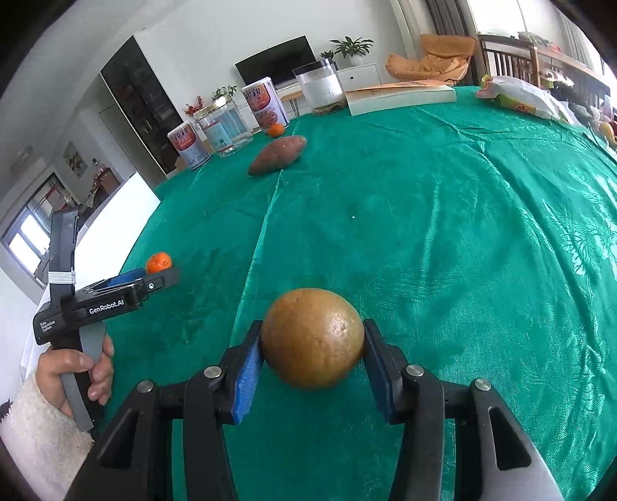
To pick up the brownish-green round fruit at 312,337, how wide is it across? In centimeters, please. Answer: Roughly 4.6 cm.
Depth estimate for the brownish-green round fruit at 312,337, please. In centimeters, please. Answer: 9.3 cm or so.
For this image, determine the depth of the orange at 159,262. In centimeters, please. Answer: About 23.0 cm.
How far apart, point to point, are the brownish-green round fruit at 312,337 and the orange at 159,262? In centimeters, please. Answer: It comes to 22.3 cm.
